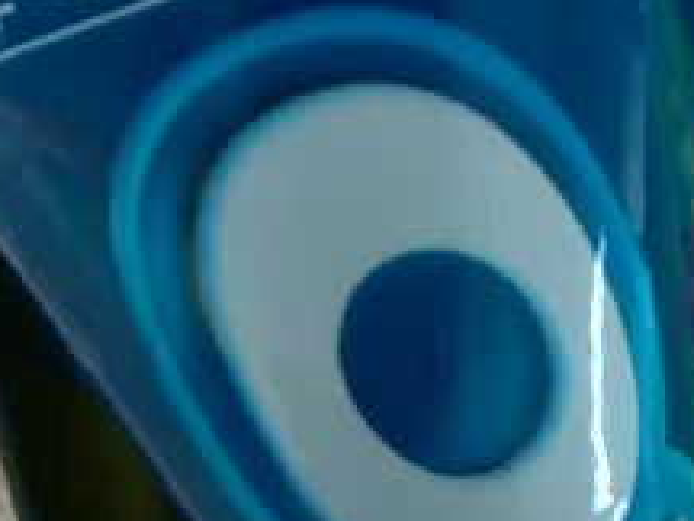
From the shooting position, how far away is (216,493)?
6.2 centimetres

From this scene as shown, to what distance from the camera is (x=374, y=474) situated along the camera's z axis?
6.1cm

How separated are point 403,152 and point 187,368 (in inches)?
0.68

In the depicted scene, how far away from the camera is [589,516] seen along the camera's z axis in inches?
2.44

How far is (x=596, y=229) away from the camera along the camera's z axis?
0.201 ft

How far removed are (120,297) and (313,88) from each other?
0.63 inches

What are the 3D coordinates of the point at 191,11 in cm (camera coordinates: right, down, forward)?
(-0.8, -1.4, 5.9)

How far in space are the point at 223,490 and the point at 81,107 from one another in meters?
0.023

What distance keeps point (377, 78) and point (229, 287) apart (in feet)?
0.047

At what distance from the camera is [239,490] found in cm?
6.2

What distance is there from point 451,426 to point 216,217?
0.059 feet

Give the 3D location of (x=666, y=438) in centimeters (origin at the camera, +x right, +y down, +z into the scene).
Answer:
(2.0, 1.1, 6.4)

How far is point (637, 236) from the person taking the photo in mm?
62

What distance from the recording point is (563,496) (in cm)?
6.2

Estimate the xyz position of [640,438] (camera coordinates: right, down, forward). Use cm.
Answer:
(1.8, 1.1, 6.3)

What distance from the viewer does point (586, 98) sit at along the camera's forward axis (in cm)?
6.1

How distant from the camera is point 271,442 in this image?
2.41 inches
